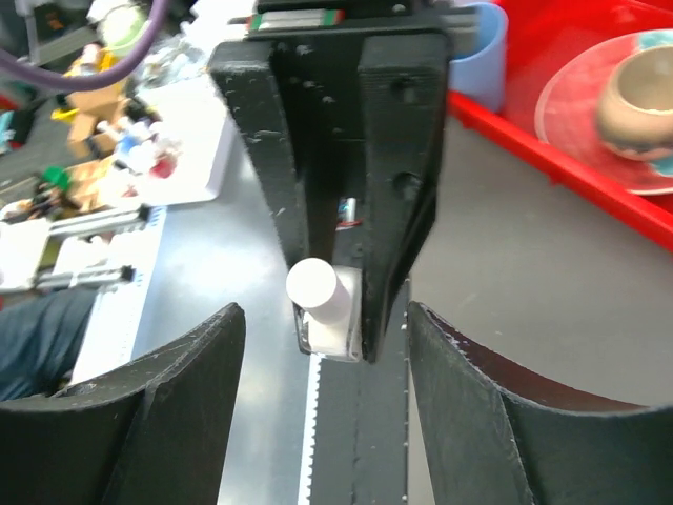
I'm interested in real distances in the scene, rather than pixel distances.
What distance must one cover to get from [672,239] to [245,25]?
43.7 cm

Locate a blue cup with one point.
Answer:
(478,42)

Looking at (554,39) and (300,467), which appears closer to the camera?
(300,467)

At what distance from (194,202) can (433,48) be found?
70.7 cm

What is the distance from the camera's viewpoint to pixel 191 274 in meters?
0.69

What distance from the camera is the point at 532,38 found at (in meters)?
0.58

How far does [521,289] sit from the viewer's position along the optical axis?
46.8 centimetres

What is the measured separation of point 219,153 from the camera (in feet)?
2.40

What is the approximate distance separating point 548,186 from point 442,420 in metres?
0.47

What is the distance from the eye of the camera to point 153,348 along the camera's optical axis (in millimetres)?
664

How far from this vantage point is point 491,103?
21.01 inches

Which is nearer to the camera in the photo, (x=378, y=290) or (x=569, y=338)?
(x=378, y=290)

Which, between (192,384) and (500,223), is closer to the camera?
(192,384)

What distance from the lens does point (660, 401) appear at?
38.1cm

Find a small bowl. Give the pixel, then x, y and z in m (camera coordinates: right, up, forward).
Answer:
(636, 100), at (0.311, 0.161, 0.422)

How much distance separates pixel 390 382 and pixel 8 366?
0.79 meters

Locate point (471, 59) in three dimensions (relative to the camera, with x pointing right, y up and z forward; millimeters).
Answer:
(151, 219, 456)

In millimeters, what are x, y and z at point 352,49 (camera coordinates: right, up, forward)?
(5, 60, 120)

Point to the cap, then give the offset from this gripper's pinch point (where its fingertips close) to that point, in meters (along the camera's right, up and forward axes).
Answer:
(312,286), offset (-0.004, 0.010, -0.010)

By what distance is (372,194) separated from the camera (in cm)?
14.0
